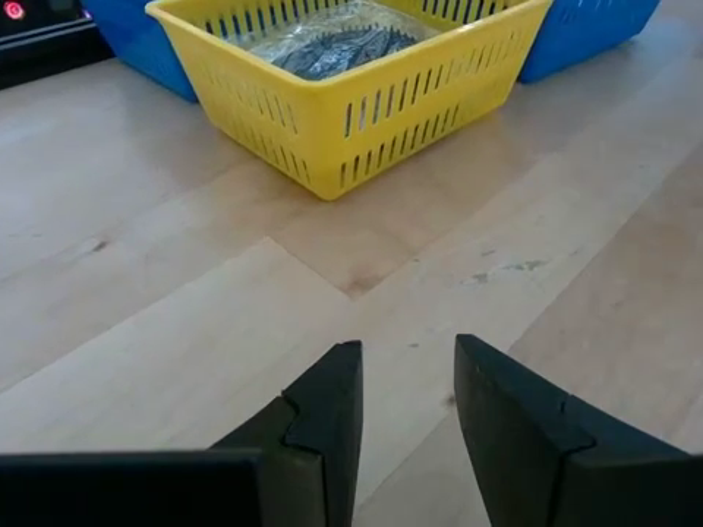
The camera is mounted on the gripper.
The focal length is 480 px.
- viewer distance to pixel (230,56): 181 millimetres
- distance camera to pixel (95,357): 149 millimetres
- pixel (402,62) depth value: 172 millimetres
